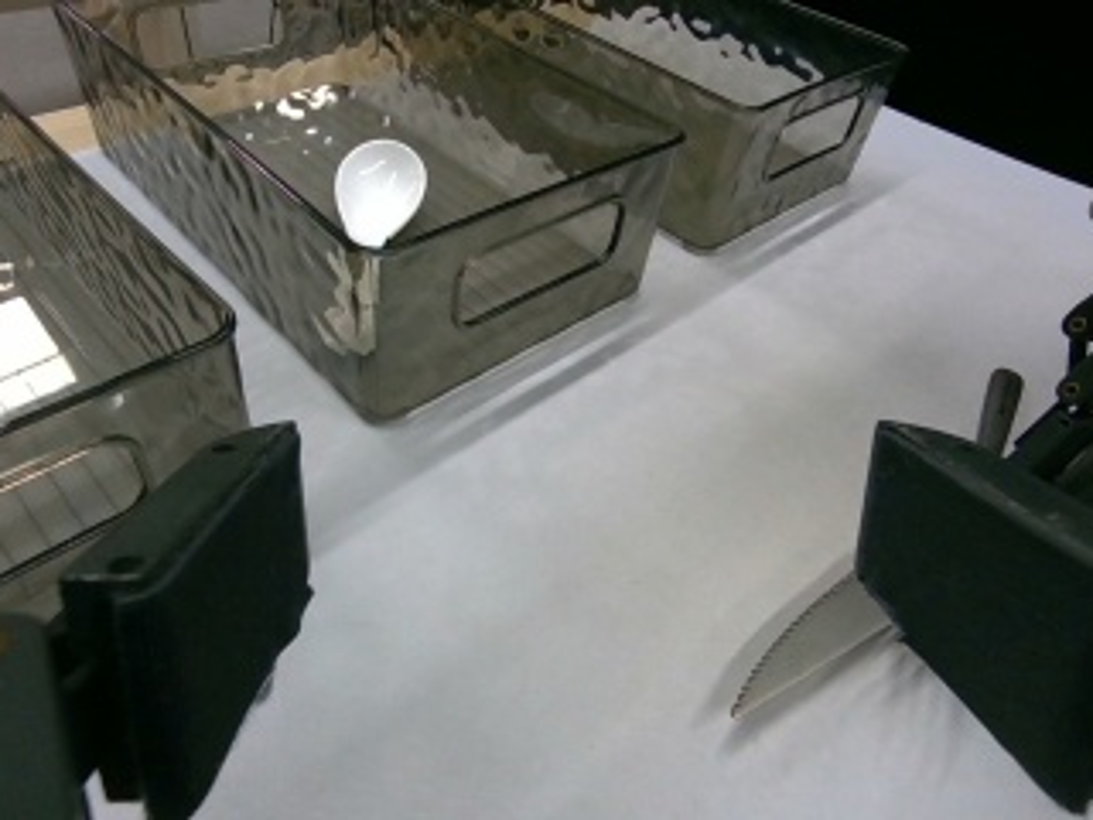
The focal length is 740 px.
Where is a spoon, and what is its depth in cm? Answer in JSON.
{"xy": [384, 169], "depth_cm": 35.4}
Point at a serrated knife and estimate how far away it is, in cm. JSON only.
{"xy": [845, 620], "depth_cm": 22.1}
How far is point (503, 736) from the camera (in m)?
0.199
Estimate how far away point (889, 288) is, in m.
0.371
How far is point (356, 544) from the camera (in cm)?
23.6
